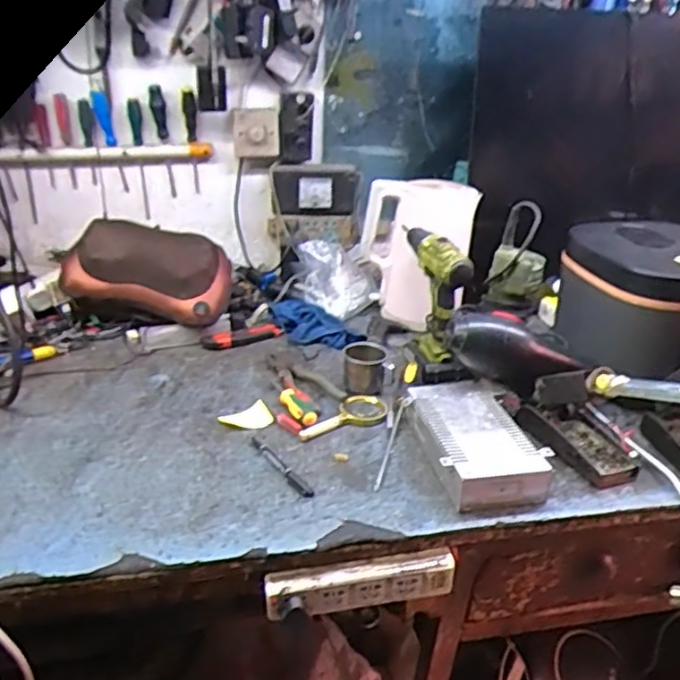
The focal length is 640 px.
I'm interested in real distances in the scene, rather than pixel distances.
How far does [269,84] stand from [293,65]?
5.3cm

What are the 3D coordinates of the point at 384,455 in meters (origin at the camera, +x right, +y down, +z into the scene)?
(0.060, 0.157, 0.872)

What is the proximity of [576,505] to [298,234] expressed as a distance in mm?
794

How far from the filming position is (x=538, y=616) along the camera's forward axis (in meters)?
0.876

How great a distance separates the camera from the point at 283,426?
91.6 centimetres

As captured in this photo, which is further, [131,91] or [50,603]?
[131,91]

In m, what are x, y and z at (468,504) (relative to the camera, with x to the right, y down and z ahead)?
(0.156, 0.199, 0.778)

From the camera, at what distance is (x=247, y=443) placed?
2.885 ft

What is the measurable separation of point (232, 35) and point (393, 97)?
0.508 metres

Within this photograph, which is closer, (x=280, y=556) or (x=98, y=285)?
(x=280, y=556)

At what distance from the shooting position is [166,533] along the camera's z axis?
71.8 cm

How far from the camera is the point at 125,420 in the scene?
91.3cm

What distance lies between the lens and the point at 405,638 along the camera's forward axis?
116.7 centimetres

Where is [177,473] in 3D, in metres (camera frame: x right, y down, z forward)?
(-0.206, 0.170, 0.814)

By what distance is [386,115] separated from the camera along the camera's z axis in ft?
4.446

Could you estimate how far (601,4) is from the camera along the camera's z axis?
4.119 ft

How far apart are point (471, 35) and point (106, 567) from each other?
1203 mm

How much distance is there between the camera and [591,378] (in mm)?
847

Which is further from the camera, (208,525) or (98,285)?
(98,285)

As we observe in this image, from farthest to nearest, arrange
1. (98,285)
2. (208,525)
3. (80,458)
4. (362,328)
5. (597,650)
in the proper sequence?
(597,650)
(362,328)
(98,285)
(80,458)
(208,525)

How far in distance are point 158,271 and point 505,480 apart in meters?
0.651

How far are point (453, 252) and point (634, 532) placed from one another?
482mm

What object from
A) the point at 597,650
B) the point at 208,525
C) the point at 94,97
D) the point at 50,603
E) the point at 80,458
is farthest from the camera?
the point at 597,650
